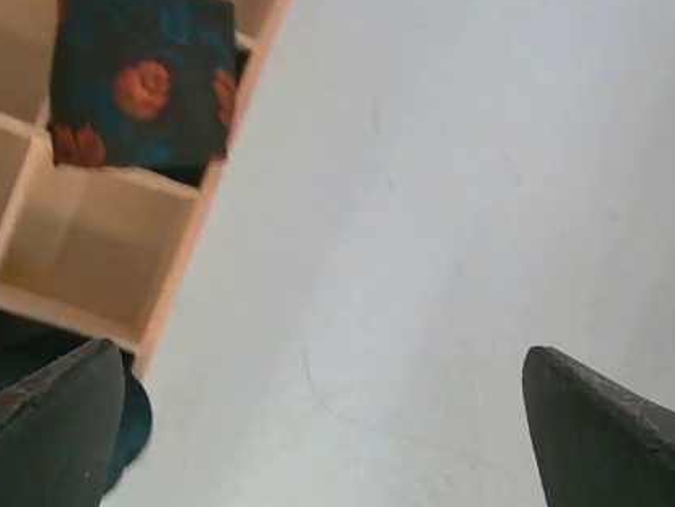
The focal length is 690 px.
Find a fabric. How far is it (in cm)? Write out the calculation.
Location: (142, 66)
Endpoints: (51, 68), (237, 79)
Size in pixels = √((237 - 51)² + (79 - 68)²) = 186 px
Actual size ≈ 7.7 cm
Distance from the camera = focal length · actual size / size in pixels = 690 · 7.7 / 186 = 28.6 cm
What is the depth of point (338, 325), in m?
0.407
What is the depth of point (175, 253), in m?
0.326
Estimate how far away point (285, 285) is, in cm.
39.5
